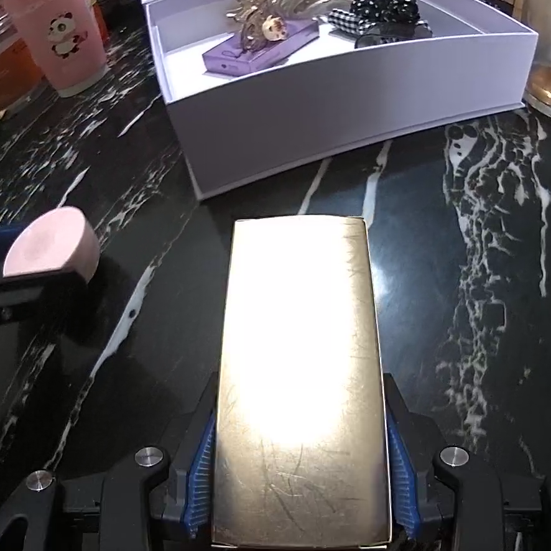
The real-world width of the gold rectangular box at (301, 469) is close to 4.3 cm.
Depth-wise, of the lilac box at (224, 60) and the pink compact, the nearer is the pink compact.
